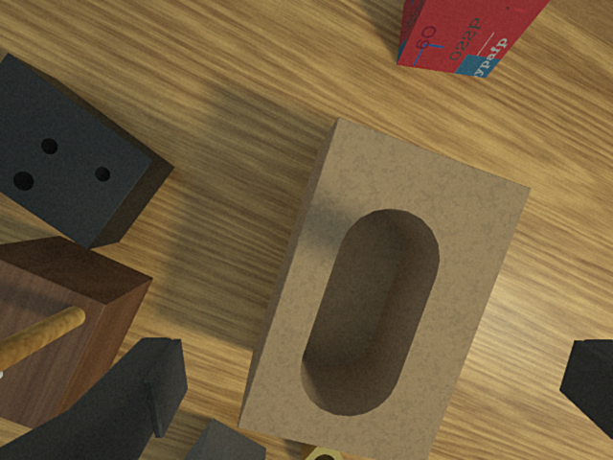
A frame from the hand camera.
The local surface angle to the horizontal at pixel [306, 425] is 0 deg.
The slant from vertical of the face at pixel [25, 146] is 90 deg.
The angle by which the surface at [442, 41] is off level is 64 deg.
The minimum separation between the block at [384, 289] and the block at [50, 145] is 3.2 in.
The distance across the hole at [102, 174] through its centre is 0.3 in.
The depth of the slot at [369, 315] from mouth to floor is 1.5 in.
